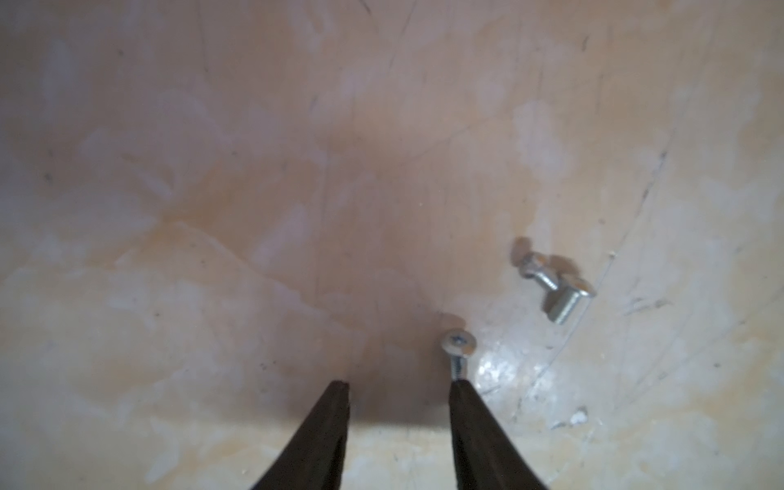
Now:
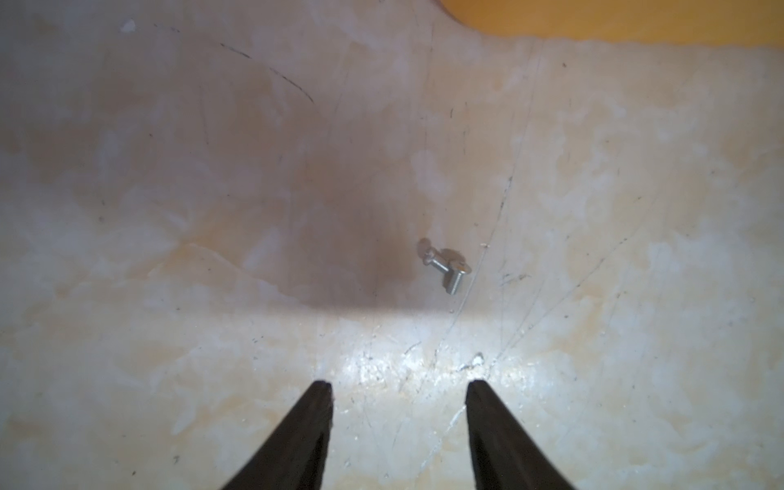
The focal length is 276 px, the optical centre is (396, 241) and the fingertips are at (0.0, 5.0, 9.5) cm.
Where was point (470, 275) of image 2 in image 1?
[587, 297]
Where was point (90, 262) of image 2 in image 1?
[34, 240]
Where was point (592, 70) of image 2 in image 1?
out of view
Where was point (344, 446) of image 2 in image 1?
out of view
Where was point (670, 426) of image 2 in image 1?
out of view
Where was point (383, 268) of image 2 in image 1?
[456, 277]
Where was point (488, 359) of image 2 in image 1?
[594, 417]
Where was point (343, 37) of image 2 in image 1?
out of view
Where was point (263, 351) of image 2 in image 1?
[275, 381]
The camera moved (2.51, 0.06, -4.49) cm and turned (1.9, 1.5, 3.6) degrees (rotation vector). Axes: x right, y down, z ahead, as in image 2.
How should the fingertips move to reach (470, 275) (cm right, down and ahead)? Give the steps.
Match in image 1: (587, 297)
Lens distortion: small
Without the rotation = (587, 297) rotated by (-1.9, -1.5, -3.6) degrees = (581, 294)
Shift in x = 581 - 470 = 111 px
Pixels from centre = 581 - 396 = 185 px
Depth = (focal length * move right - pixels from centre * move ahead) / shift = (276 * 2.51 - 185 * (-4.49)) / 111 = (692.76 - (-830.65)) / 111 = 1523.41 / 111 = 13.7 cm
Right of the camera = (x - centre x) * depth / focal length = (470 - 396) * 13.7 / 276 = 3.7 cm
Down from the camera = (y - centre y) * depth / focal length = (275 - 241) * 13.7 / 276 = 1.7 cm
From the fingertips = (right, down, depth) - fingertips = (3.7, 1.7, 13.7) - (0.0, 5.0, 9.5) = (3.7, -3.3, 4.2) cm
Between the fingers? no
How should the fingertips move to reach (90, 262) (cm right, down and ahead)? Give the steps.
Match in image 1: (34, 240)
Lens distortion: small
Without the rotation = (34, 240) rotated by (-1.9, -1.5, -3.6) degrees = (14, 273)
Shift in x = 14 - 90 = -76 px
Pixels from centre = 14 - 396 = -382 px
Depth = (focal length * move right - pixels from centre * move ahead) / shift = (276 * 2.51 - (-382) * (-4.49)) / (-76) = (692.76 - 1715.18) / (-76) = -1022.42 / (-76) = 13.5 cm
Right of the camera = (x - centre x) * depth / focal length = (90 - 396) * 13.5 / 276 = -15.0 cm
Down from the camera = (y - centre y) * depth / focal length = (262 - 241) * 13.5 / 276 = 1.0 cm
From the fingertips = (right, down, depth) - fingertips = (-15.0, 1.0, 13.5) - (0.0, 5.0, 9.5) = (-15.0, -4.0, 4.0) cm
Between the fingers? no
